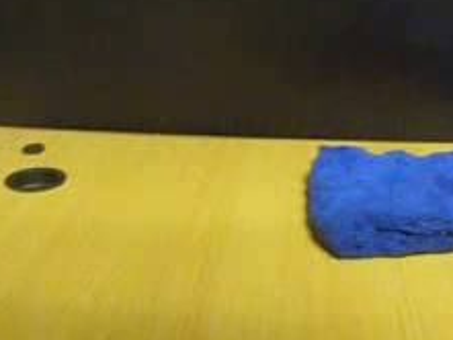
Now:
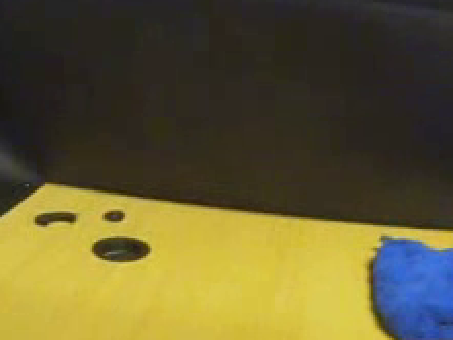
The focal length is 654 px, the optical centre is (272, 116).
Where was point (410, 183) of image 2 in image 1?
[352, 91]
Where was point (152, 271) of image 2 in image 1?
[67, 199]
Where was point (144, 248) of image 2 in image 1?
[60, 177]
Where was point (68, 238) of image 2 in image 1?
out of view
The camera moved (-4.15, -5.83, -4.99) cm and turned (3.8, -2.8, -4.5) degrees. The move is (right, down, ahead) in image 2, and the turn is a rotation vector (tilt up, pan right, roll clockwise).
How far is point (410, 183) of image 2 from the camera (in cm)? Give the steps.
Same point in image 1: (352, 91)
Lens distortion: too large to triangulate
Depth by eye ≈ 64.6 cm
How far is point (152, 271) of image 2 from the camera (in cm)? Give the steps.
Same point in image 1: (67, 199)
Lens distortion: too large to triangulate
Depth by eye ≈ 56.7 cm
